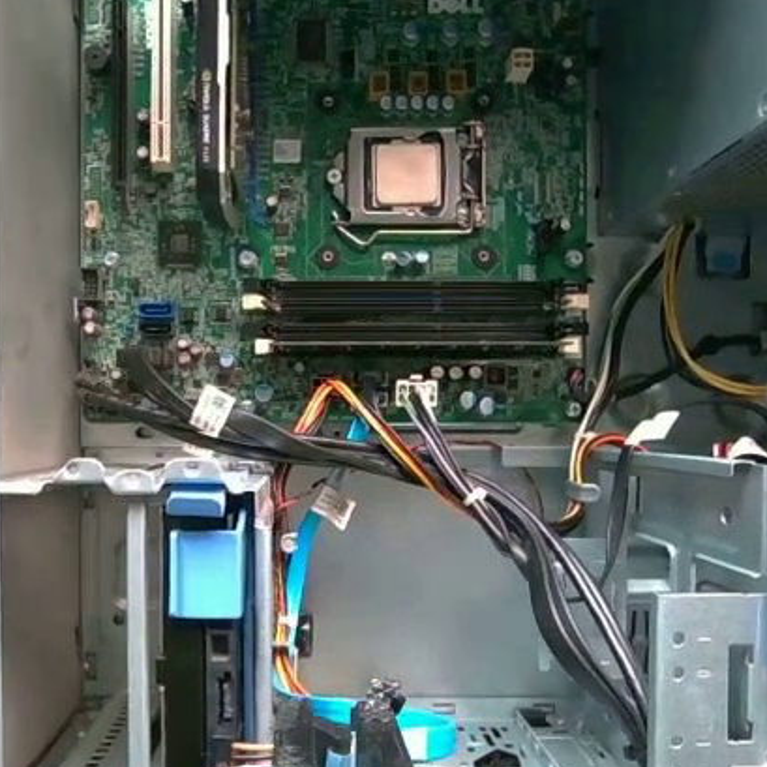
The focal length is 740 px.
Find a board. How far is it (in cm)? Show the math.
Pixel: (334, 57)
Edge pixels: (83, 200), (586, 203)
Apparent size = √((586 − 83)² + (203 − 200)²) = 503 px
Real size ≈ 24.2 cm
Distance from the camera = focal length × real size ÷ apparent size = 740 × 24.2 ÷ 503 = 35.6 cm
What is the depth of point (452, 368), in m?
0.347
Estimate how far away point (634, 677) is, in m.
0.254
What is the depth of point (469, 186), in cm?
35.3
